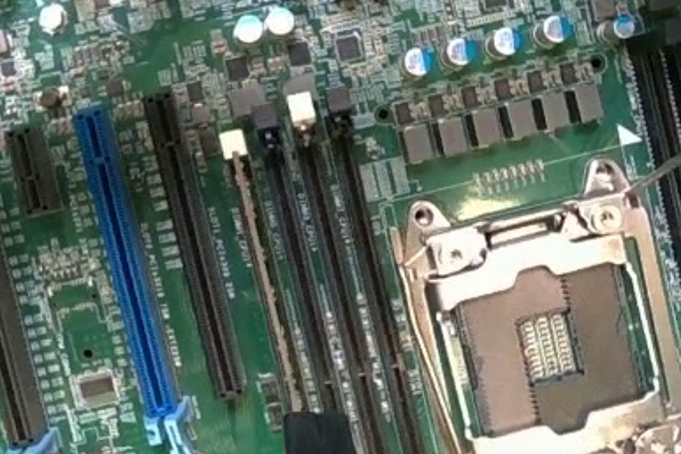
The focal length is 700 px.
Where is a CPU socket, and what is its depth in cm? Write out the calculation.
Pixel: (546, 331)
Edge pixels: (430, 371), (668, 314)
Span in the image = √((668 − 430)² + (371 − 314)²) = 245 px
True span ≈ 7.5 cm
Distance = focal length × true span / span in the image = 700 × 7.5 / 245 = 21.4 cm
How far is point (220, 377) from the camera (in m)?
0.198
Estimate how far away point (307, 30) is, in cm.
20.7
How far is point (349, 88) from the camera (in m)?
0.208
